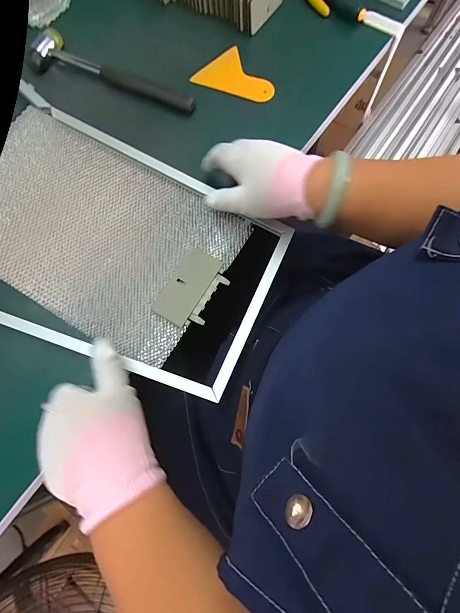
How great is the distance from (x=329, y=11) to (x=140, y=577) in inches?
26.98

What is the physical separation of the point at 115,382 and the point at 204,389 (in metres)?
0.085

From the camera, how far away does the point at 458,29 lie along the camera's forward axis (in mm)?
673

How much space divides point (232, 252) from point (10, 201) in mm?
270

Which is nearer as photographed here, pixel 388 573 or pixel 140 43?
pixel 388 573

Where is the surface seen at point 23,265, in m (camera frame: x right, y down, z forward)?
(-0.229, -0.046, 0.369)

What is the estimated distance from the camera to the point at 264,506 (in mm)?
167

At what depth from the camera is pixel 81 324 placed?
1.158 feet

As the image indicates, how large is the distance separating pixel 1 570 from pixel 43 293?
0.601 m

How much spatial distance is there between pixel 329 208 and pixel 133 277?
8.69 inches

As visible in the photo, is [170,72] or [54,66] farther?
[170,72]

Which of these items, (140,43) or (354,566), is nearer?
(354,566)

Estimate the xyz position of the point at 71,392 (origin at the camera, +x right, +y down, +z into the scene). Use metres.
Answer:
(-0.132, 0.072, 0.276)

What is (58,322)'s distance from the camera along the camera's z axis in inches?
13.81

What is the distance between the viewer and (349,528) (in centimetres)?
13.9

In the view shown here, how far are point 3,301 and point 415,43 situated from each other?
1.938 meters

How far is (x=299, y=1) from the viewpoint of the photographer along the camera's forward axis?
49.8cm

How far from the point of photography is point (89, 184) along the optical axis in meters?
0.403

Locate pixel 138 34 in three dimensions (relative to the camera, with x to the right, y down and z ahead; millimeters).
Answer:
(-150, -447, 547)

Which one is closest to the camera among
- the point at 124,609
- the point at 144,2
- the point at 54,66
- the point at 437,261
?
the point at 437,261

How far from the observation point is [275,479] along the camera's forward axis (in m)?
0.171

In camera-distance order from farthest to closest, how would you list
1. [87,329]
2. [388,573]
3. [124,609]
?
[87,329] > [124,609] > [388,573]

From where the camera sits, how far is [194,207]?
1.283ft
